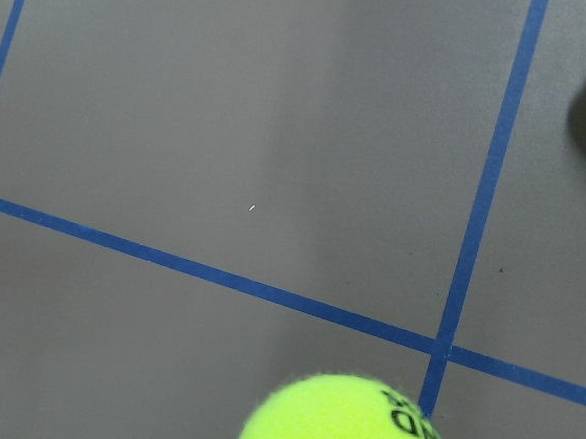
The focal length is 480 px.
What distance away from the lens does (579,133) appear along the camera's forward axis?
0.959ft

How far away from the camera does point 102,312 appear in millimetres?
359

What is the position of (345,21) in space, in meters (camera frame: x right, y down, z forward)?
(0.037, -0.139, 0.335)

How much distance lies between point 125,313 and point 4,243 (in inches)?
4.78

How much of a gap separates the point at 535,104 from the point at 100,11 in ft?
1.089

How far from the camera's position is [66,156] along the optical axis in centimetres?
38.0

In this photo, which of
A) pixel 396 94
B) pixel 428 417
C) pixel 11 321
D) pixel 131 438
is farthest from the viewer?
pixel 11 321

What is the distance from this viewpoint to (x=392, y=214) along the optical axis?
0.315 metres

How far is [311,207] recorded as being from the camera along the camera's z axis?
1.078 ft

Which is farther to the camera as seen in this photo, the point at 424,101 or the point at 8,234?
the point at 8,234

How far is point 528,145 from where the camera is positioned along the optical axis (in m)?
0.299

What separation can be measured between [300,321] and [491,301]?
0.121 metres

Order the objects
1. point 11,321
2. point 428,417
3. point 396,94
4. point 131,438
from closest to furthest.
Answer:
point 428,417
point 396,94
point 131,438
point 11,321

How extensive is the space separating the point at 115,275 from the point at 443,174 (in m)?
0.243

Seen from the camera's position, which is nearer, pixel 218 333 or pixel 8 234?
pixel 218 333

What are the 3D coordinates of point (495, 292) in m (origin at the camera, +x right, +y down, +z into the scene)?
(0.124, 0.045, 0.296)

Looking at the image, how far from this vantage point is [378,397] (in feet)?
0.430

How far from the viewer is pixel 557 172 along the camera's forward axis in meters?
0.293

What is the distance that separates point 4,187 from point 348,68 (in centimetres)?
28.8

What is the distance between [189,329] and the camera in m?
0.342

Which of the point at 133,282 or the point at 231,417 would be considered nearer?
the point at 231,417

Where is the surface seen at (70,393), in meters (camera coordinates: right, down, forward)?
(-0.163, 0.128, 0.359)

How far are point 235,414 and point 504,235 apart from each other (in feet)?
0.691
